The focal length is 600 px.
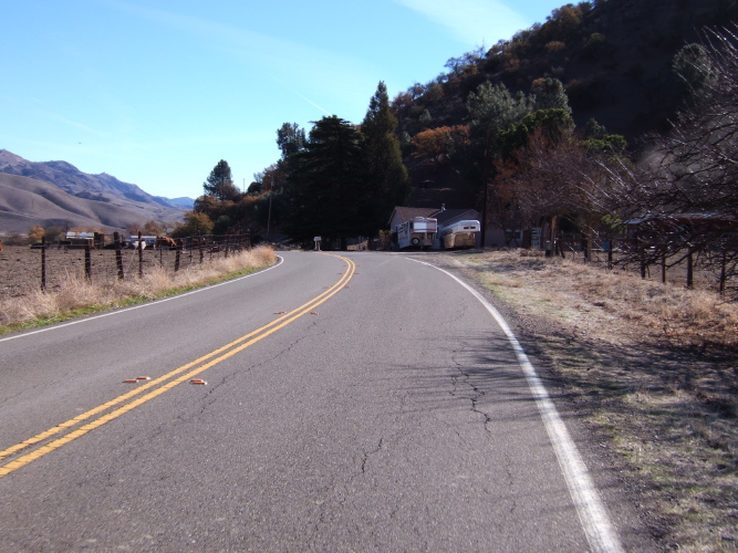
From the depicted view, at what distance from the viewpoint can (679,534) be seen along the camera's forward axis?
12.0ft

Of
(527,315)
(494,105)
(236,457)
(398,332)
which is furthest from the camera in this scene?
(494,105)

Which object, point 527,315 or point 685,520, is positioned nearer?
point 685,520

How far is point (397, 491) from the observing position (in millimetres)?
4187

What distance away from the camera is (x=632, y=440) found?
17.2 ft

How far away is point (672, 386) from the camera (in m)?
7.16

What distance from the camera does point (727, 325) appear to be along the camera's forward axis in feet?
37.0

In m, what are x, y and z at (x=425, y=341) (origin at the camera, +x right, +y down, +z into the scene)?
(0.91, 1.05, 9.79)

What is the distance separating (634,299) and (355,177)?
6102cm

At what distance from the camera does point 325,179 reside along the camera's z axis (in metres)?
72.6

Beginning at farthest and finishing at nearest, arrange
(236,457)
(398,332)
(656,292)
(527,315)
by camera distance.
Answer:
(656,292)
(527,315)
(398,332)
(236,457)

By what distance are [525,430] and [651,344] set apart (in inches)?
222

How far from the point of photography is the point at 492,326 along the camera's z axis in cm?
1143

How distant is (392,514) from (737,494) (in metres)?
2.39

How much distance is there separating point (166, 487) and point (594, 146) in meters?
42.3

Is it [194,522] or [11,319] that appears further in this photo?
[11,319]

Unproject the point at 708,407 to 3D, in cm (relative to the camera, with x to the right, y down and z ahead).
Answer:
(351, 136, 636)

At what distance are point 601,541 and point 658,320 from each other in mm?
9960

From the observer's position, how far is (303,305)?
1399 centimetres

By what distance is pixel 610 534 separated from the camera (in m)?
3.65

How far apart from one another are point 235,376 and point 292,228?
223 feet

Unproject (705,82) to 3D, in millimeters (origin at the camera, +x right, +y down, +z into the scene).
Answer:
(5631, -3257, 10296)

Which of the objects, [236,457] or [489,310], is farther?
[489,310]
